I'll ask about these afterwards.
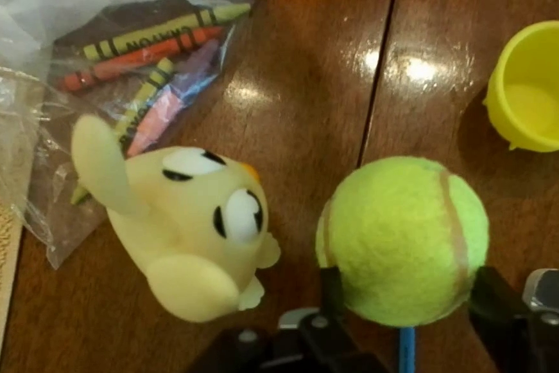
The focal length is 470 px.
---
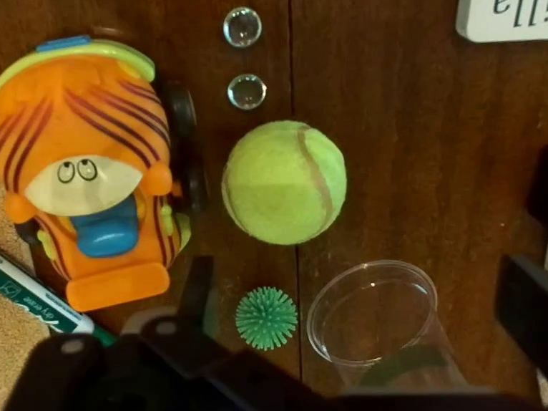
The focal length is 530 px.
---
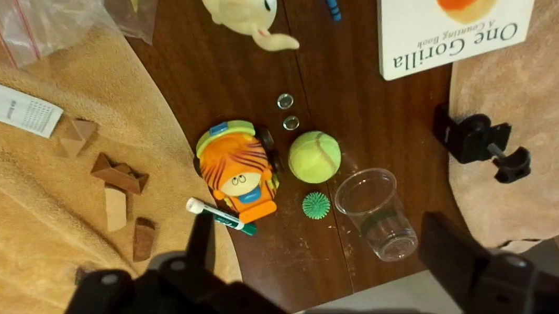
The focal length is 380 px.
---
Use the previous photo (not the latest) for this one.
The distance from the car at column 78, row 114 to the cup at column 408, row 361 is 21.7 cm.
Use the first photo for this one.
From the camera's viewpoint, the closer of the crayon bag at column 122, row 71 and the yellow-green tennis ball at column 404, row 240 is the yellow-green tennis ball.
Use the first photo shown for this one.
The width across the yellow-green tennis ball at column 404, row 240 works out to 5.5 cm.
